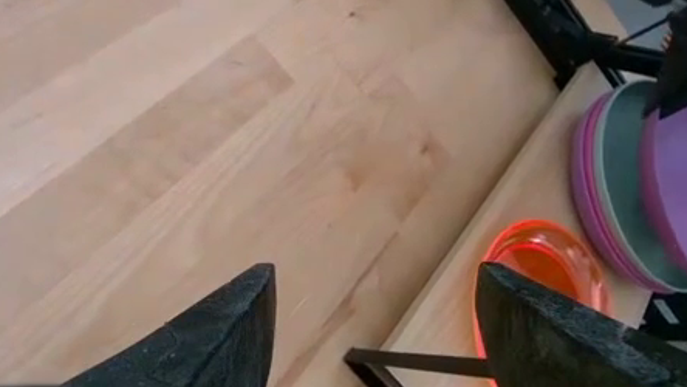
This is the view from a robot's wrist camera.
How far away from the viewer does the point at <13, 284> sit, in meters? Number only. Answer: 0.26
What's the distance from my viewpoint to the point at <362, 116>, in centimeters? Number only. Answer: 41
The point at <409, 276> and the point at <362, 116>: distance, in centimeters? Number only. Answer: 13
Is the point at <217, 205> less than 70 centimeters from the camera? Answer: yes
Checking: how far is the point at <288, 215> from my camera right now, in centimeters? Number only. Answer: 36
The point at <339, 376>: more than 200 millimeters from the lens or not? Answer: yes
